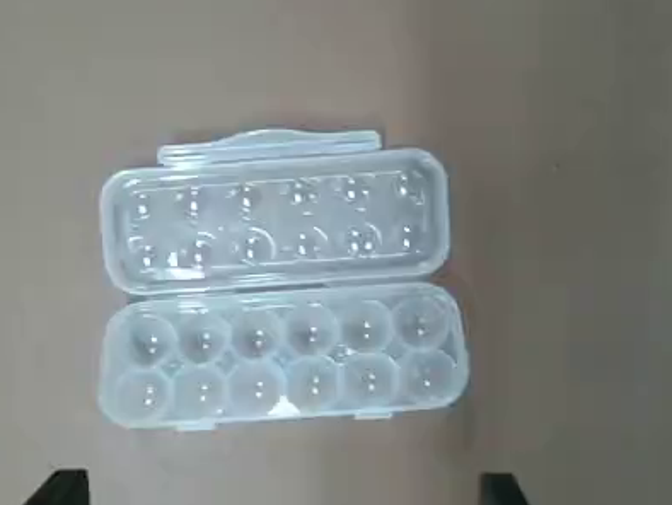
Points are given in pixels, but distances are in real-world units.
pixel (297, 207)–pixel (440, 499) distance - 0.296 m
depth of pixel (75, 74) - 0.590 m
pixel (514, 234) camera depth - 0.596 m
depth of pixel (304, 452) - 0.600 m
